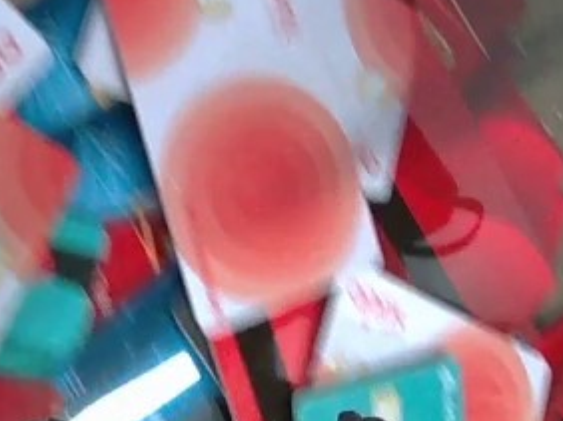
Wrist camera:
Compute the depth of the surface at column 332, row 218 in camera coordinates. The surface at column 332, row 218 sits about 19.7cm away.
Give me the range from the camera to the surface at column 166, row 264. Its depth is about 17.5cm.
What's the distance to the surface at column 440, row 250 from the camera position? 22.4cm or so.
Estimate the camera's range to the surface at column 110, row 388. I'd say 16.4cm.
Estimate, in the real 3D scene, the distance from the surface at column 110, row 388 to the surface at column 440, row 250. About 10.3cm, straight-line.
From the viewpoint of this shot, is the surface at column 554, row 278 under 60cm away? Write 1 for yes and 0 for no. 1
